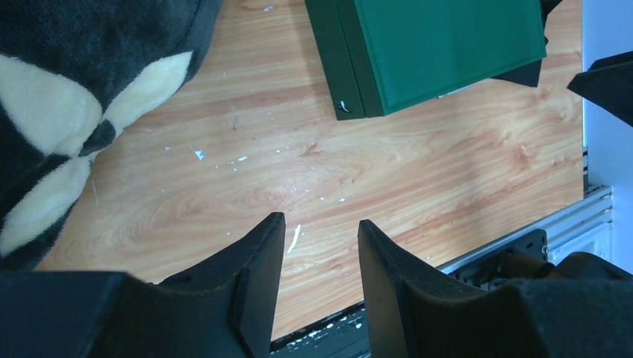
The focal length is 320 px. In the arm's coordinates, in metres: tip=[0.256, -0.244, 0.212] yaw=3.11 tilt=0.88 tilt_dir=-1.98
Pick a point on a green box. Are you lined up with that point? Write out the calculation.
Green box: at (407, 50)
Where the gripper would land if it went straight down: (243, 185)
Offset right in the picture ≈ 0.128 m
Offset up in the picture ≈ 0.127 m
Picture right, in the arm's axes = (cos(yaw), sin(yaw)) = (cos(3.11), sin(3.11)) = (-1.000, 0.032)
Picture up, in the arm's axes = (-sin(yaw), cos(yaw)) = (-0.032, -1.000)
Move = offset right × picture right + offset up × picture up = 0.128 × (-1.000, 0.032) + 0.127 × (-0.032, -1.000) = (-0.132, -0.123) m
New position = tip + move = (0.256, -0.244) + (-0.132, -0.123) = (0.124, -0.367) m
Length of the move = √((-0.132)² + (-0.123)²) = 0.180 m
Lined up (within 0.02 m)? 0.180 ≥ 0.02, so no
